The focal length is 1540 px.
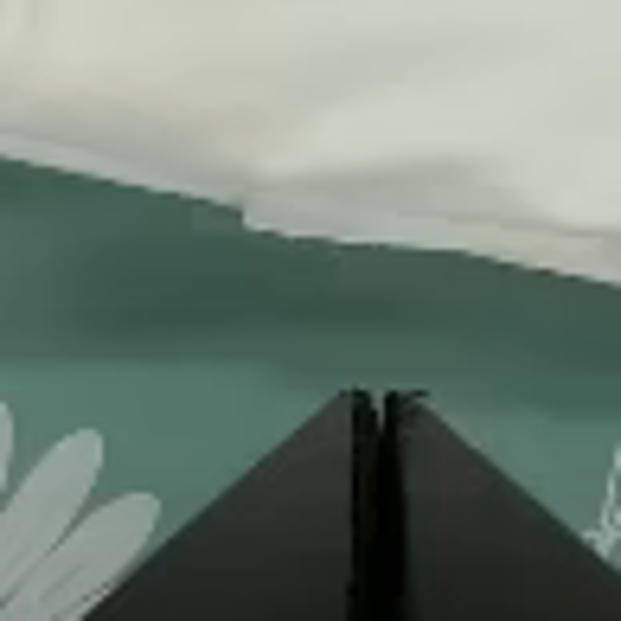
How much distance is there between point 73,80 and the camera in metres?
0.305

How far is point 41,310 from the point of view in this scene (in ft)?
1.062

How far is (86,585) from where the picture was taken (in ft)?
1.091

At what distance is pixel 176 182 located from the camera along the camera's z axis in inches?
12.80

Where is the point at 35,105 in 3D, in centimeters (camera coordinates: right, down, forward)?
(-5.4, -4.0, 30.5)

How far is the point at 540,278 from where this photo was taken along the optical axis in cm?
38.0

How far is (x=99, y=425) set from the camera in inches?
13.03

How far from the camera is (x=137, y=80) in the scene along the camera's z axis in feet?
1.016

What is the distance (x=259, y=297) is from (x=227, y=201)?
24 mm

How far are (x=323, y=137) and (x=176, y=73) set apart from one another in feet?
0.113

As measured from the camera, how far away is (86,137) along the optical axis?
0.311 metres

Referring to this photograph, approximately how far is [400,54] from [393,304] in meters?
0.063

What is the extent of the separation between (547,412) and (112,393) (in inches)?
4.47

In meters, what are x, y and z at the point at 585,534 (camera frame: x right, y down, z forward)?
(0.069, 0.056, 0.388)

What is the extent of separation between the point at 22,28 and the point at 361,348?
10.9 centimetres

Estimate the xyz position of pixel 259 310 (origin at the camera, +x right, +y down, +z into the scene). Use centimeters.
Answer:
(-1.1, 0.0, 34.6)

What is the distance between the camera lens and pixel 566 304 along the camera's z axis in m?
0.385

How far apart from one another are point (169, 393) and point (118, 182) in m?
0.047
